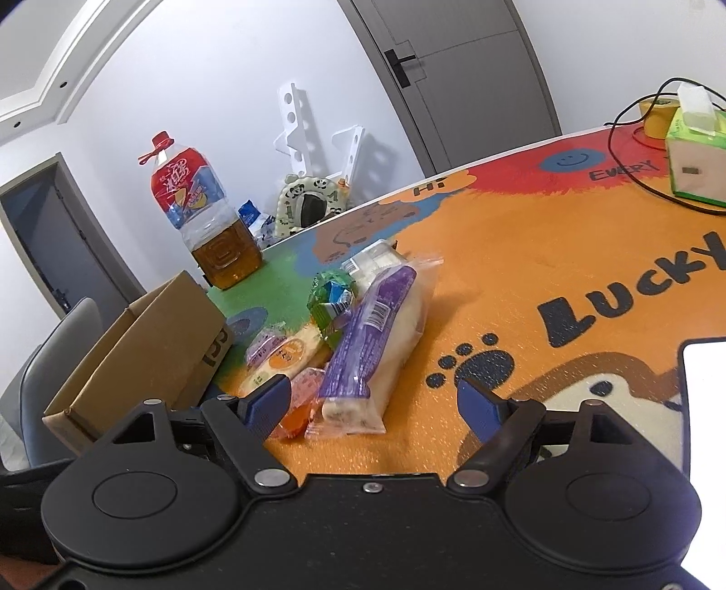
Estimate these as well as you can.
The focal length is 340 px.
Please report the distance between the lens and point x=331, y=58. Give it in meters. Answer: ~1.48 m
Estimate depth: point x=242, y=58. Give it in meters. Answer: ~1.48 m
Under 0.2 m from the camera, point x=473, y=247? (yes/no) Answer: no
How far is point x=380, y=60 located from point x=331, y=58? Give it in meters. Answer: ~0.27 m
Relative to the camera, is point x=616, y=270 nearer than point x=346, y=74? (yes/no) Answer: yes
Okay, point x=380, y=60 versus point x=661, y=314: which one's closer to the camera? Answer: point x=661, y=314
